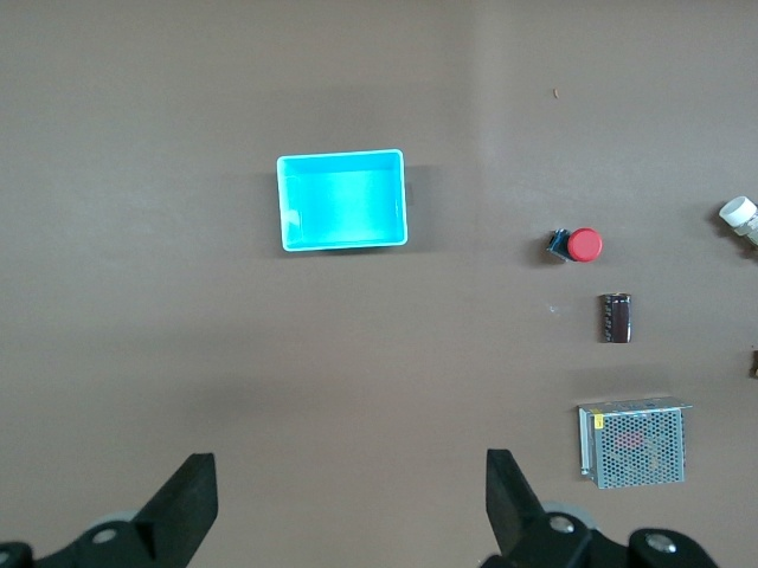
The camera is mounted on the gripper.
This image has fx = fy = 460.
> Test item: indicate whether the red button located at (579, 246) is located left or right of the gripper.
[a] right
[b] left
[a]
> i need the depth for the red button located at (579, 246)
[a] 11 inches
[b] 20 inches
[b]
